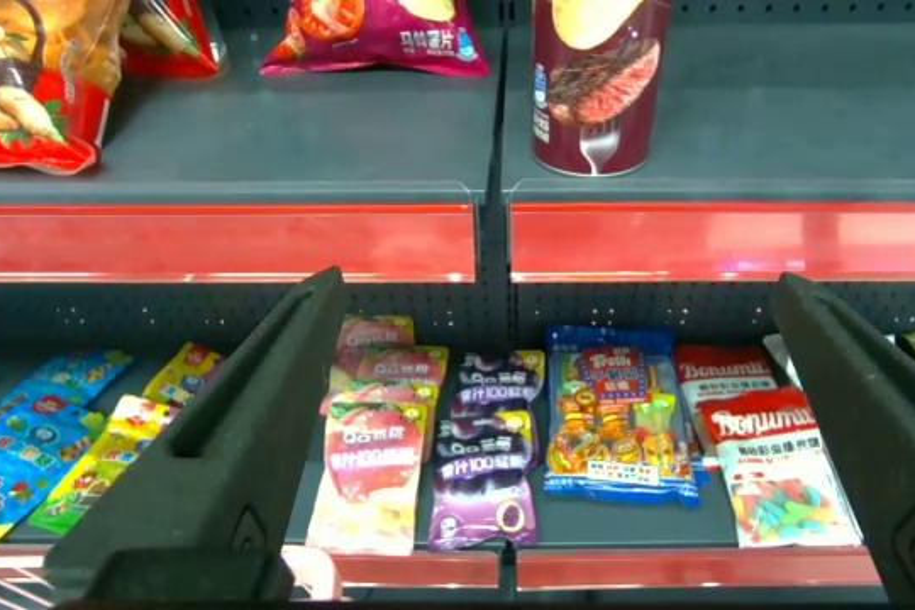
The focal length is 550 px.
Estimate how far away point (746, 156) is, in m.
0.29
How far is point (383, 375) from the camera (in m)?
0.69
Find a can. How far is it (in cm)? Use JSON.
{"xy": [598, 36], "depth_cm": 23.7}
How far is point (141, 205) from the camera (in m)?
0.27
